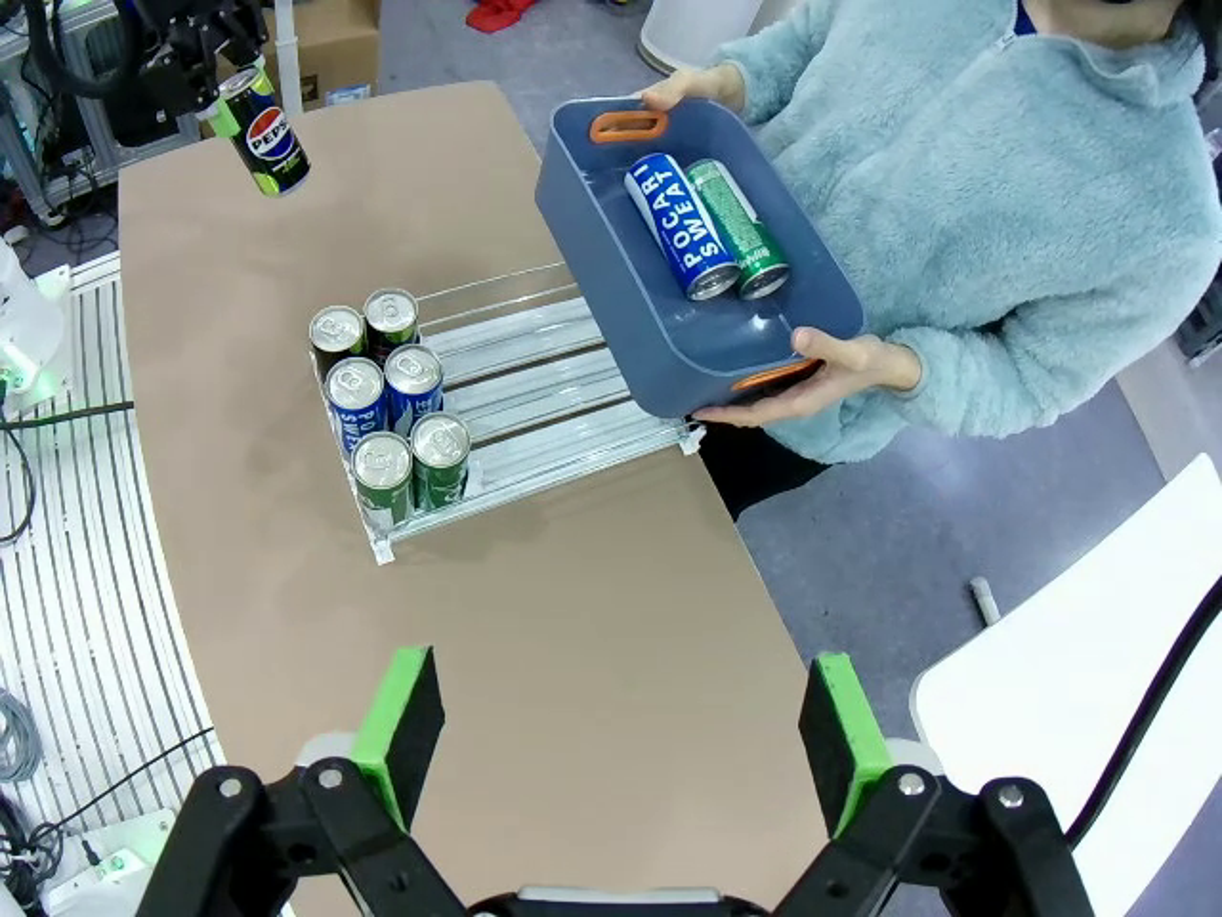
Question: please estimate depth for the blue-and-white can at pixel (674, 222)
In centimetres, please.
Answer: Roughly 57 centimetres from the viewpoint.

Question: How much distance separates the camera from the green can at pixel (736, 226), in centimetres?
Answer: It's 57 centimetres away.

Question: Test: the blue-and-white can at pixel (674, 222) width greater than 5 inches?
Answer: No.

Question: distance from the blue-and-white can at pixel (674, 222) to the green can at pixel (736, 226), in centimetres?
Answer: ~5 centimetres

